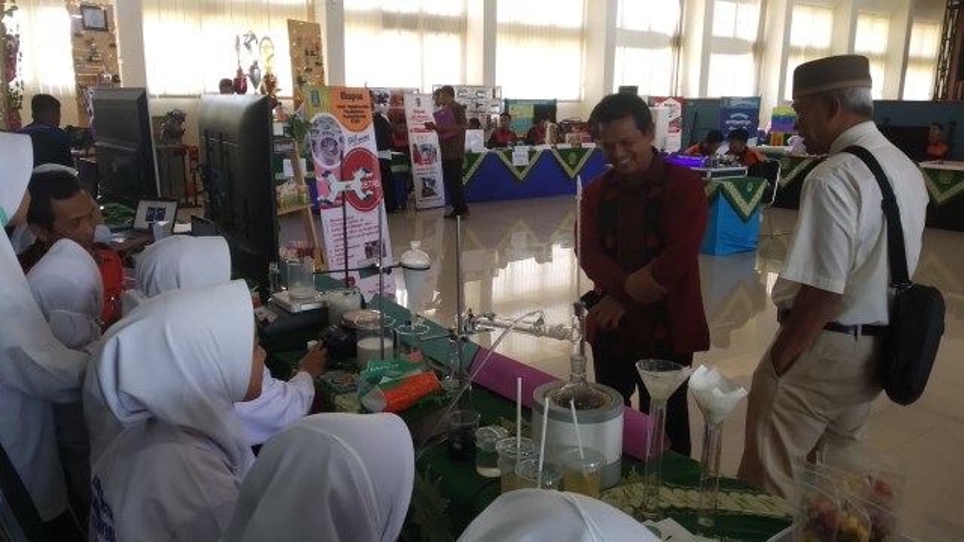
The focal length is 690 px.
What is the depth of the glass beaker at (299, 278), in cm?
230.7
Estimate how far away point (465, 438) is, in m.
1.385
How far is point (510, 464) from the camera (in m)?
1.196
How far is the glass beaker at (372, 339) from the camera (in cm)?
185.5
